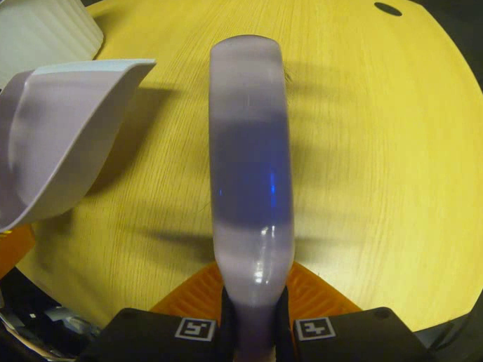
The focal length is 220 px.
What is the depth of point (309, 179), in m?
0.17
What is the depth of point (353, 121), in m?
0.17
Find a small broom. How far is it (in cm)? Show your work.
Pixel: (248, 161)
Edge pixels: (213, 228), (293, 225)
Span in the image = sqrt((293 - 213)^2 + (228 - 225)^2) = 80 px
True span: about 3.5 cm
Depth = focal length * true span / span in the image = 220 * 3.5 / 80 = 9.6 cm
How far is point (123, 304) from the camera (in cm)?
15.6
